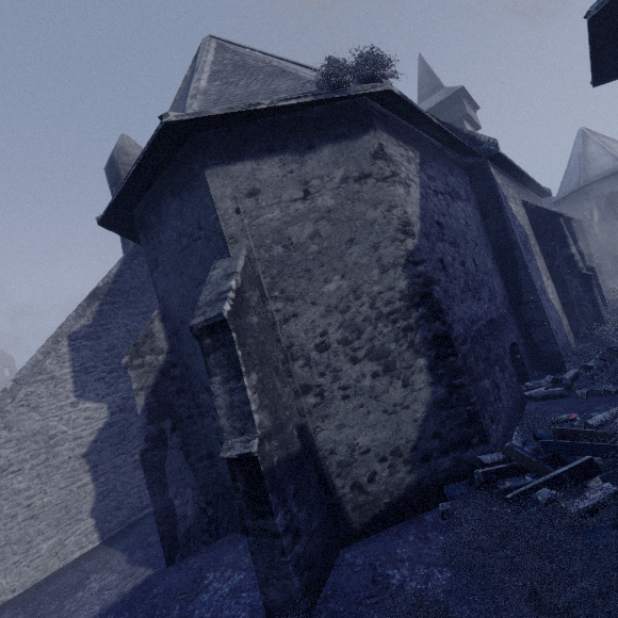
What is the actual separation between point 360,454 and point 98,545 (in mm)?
7951

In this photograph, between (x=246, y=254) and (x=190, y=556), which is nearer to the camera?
(x=246, y=254)

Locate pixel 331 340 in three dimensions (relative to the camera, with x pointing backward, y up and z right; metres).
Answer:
(-5.83, -0.53, 0.40)

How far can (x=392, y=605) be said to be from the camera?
3725mm

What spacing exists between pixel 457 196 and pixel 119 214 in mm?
8465

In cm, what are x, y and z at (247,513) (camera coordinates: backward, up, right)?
(-463, -274, -82)

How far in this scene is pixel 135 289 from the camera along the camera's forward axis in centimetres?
1166

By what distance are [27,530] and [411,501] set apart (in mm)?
8829

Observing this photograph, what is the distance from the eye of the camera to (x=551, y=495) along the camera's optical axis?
14.4ft

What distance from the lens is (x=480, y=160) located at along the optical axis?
1058cm

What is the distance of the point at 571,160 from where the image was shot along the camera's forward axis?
26.6m

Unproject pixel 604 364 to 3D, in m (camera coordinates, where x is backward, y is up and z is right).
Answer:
(-8.14, -1.35, 7.20)

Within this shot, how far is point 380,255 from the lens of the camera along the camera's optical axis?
20.0ft

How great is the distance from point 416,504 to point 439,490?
1.53ft

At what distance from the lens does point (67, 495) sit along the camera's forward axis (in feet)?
28.9

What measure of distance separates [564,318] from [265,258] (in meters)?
12.4

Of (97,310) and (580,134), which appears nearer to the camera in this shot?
(97,310)

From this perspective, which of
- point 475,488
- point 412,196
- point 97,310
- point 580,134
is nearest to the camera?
point 475,488

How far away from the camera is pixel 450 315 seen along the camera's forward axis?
6305 mm

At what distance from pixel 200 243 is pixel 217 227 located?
62 cm

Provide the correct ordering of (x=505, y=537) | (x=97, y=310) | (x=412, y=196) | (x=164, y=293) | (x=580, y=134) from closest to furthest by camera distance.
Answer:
(x=505, y=537) < (x=412, y=196) < (x=164, y=293) < (x=97, y=310) < (x=580, y=134)

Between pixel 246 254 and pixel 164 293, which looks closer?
pixel 246 254

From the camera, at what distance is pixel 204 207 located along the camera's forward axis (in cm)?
610
